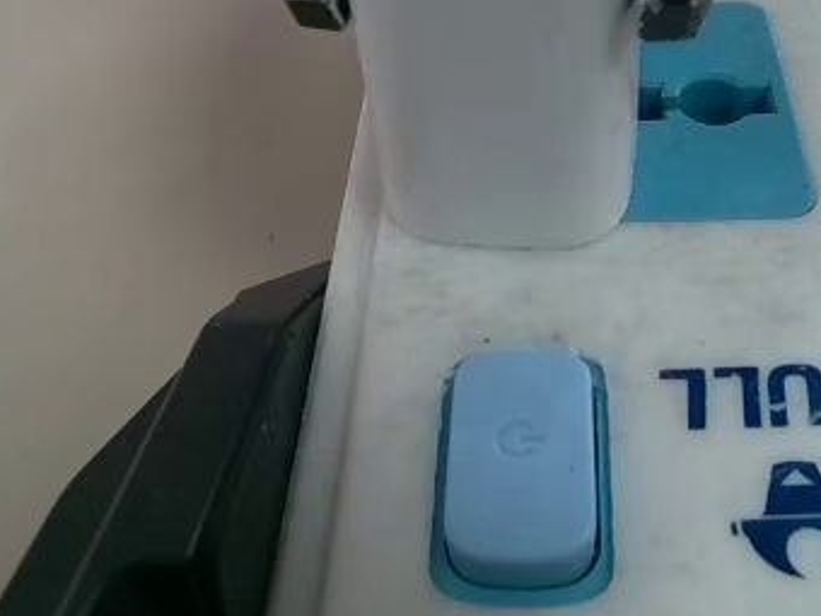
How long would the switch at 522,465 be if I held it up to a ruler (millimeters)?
19 mm
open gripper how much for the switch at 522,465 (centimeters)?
1.2 cm
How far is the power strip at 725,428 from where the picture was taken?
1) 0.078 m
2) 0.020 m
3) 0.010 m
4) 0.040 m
1
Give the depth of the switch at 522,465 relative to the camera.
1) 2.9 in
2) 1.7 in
1
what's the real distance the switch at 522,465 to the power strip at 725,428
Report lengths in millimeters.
17 mm
